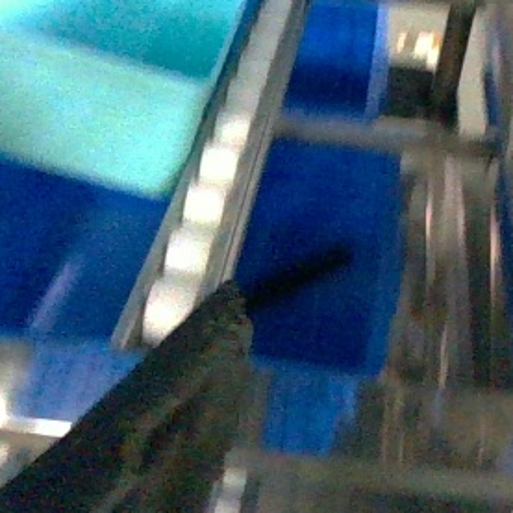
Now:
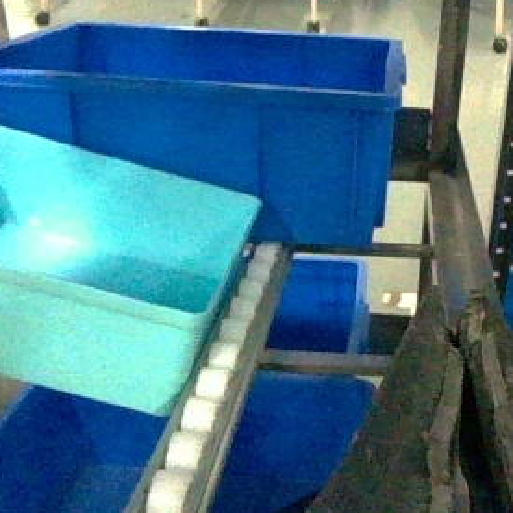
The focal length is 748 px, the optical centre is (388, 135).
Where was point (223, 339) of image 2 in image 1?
[230, 107]
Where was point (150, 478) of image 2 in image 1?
[148, 285]
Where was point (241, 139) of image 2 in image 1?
out of view
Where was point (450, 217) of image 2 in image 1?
out of view
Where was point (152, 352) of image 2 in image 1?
[143, 124]
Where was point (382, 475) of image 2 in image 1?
on the gripper
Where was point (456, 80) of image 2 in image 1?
out of view
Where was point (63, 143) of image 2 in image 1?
out of view
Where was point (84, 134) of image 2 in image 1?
out of view
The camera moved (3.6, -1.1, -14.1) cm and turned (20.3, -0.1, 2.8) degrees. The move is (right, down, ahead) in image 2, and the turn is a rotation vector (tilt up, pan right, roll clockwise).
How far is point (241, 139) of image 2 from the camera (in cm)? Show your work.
Same point in image 1: out of view, so can't triangulate
Depth by eye ≈ 74.5 cm
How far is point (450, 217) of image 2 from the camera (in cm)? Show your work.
Same point in image 1: out of view, so can't triangulate
Depth by eye ≈ 87.2 cm
